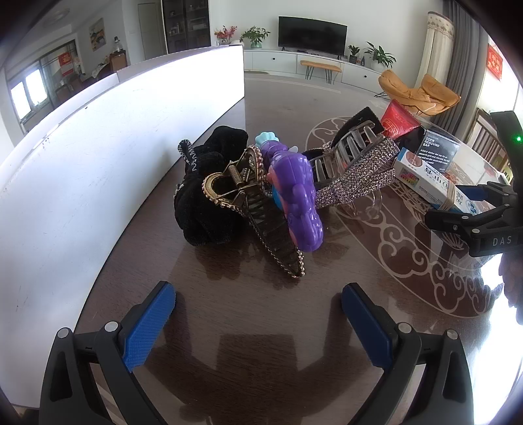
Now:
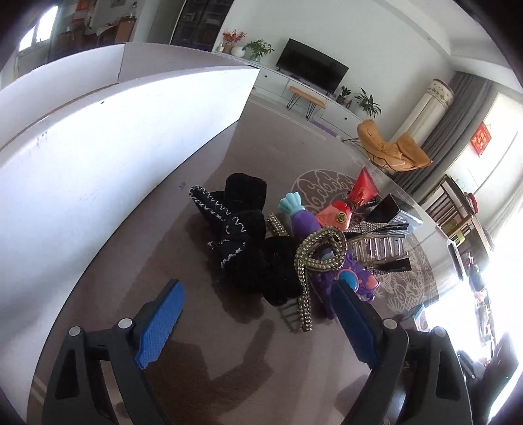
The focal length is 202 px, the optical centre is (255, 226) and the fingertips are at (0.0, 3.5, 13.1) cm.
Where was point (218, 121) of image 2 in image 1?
[219, 102]
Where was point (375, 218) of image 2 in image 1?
[409, 143]
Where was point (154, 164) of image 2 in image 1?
[156, 147]
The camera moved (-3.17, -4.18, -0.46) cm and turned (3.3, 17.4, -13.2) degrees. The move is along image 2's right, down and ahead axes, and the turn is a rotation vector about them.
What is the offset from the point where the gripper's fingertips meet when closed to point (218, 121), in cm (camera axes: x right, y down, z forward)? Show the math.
In image 1: (219, 102)
Lens distortion: too large to triangulate
Depth ~ 25.2 cm
Right of the camera ~ -5.2 cm
Down from the camera ~ -14.7 cm
Offset = (right, down, depth) - fingertips = (-5.2, -14.7, 25.2) - (0.0, 3.5, 13.1) = (-5.2, -18.2, 12.1) cm
Is that point where the fingertips would close? no
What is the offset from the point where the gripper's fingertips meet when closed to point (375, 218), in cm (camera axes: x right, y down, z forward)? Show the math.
In image 1: (409, 143)
Lens distortion: too large to triangulate
Depth ~ 25.5 cm
Right of the camera ~ 17.3 cm
Down from the camera ~ -1.2 cm
Offset = (right, down, depth) - fingertips = (17.3, -1.2, 25.5) - (0.0, 3.5, 13.1) = (17.3, -4.7, 12.4) cm
Is that point where the fingertips would close? no
